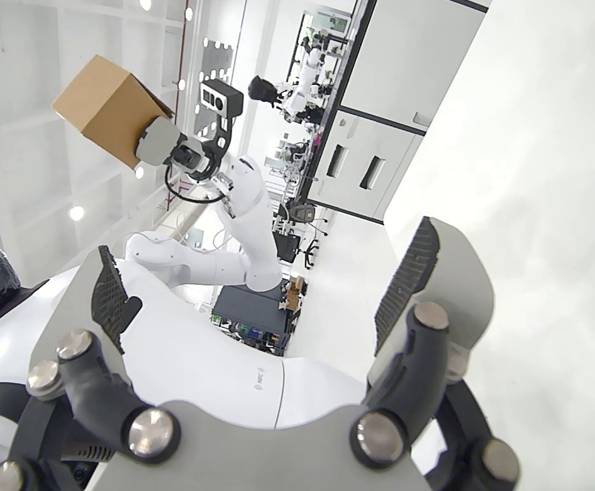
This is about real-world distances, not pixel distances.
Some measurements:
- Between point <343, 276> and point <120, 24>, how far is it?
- 479 cm
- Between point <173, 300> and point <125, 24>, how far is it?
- 548 cm
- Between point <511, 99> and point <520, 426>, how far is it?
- 45 cm
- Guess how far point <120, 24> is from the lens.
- 393 cm
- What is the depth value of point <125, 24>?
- 403 cm
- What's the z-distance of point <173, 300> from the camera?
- 51 cm
